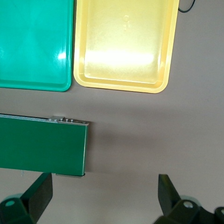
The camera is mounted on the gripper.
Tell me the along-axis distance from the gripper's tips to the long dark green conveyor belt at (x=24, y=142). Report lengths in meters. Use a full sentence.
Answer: The approach-axis offset between the TCP and the long dark green conveyor belt at (x=24, y=142) is 0.329 m.
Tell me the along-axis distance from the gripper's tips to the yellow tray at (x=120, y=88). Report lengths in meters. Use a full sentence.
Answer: The approach-axis offset between the TCP and the yellow tray at (x=120, y=88) is 0.365 m.
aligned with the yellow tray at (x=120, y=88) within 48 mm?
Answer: no
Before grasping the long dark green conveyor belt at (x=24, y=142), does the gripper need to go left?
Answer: yes
